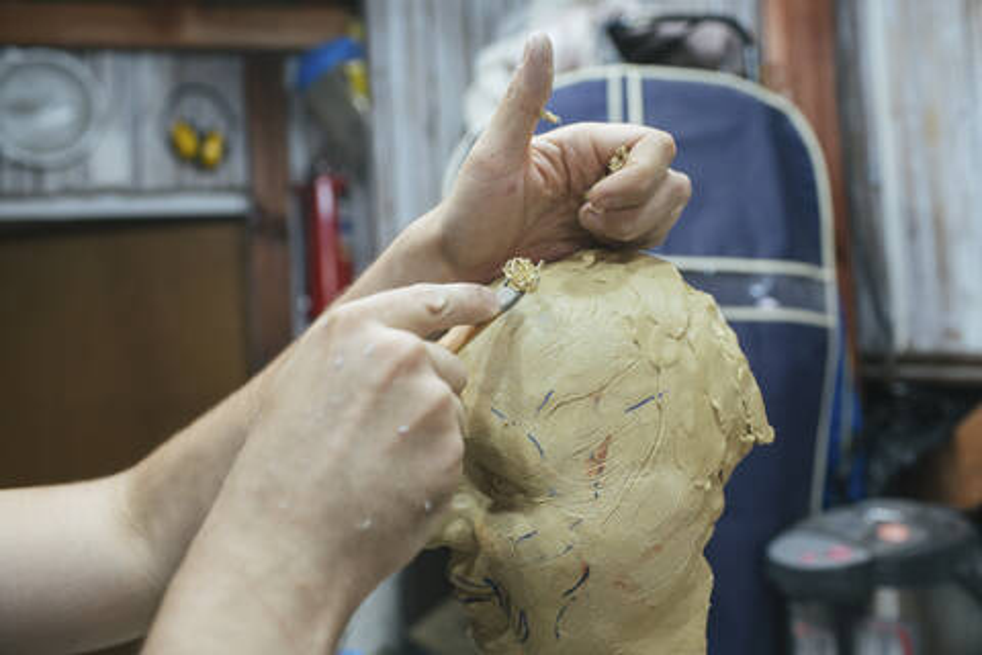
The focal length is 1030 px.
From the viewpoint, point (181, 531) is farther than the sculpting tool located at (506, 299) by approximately 0.072 metres.
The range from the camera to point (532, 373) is 0.437 metres.
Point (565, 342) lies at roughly 0.440 metres from the camera.
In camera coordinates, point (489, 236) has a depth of 0.471 metres.
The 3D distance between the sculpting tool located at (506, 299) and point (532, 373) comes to 0.035 metres.
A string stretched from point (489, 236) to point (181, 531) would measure 0.218 metres.
